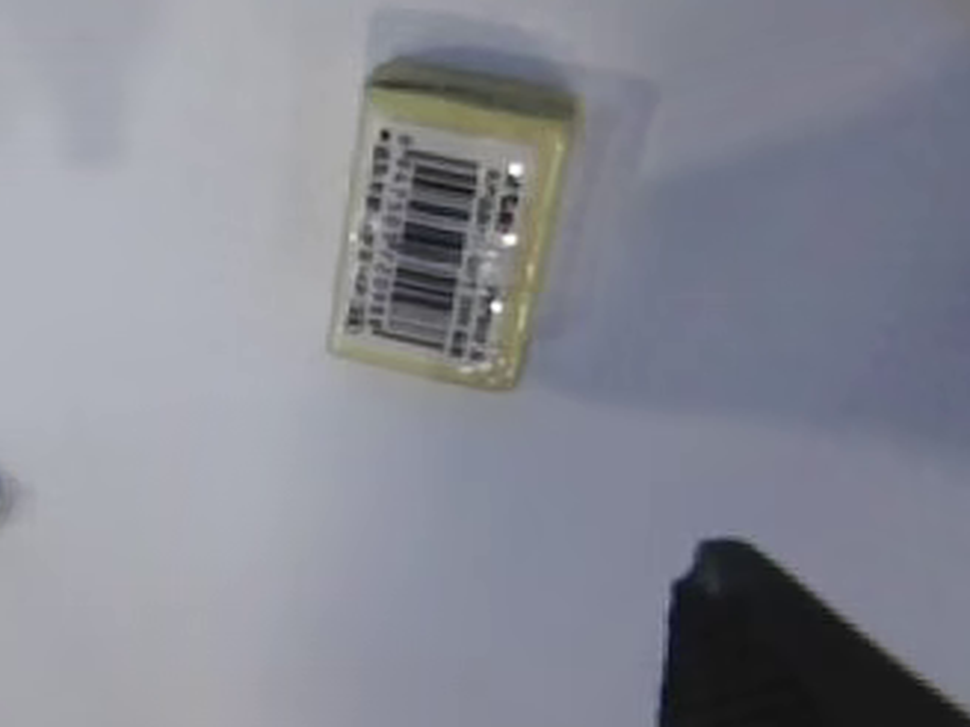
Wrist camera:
> What is the projected distance from the fingertips to the eraser at (445, 237) along the approach direction? Use a full sentence.
The along-axis distance from the fingertips to the eraser at (445, 237) works out to 42 millimeters.
> In the wrist camera, up or down from the end effector centerline, how far is the eraser at (445, 237)? Use a full sentence.
In gripper coordinates, the vertical delta from the gripper's pointing axis to the eraser at (445, 237) is 14 millimeters up.
> Horizontal alignment with the eraser at (445, 237) requires moving which way, left or right? Use a full sentence.
Measured against the claw, the eraser at (445, 237) lies right.
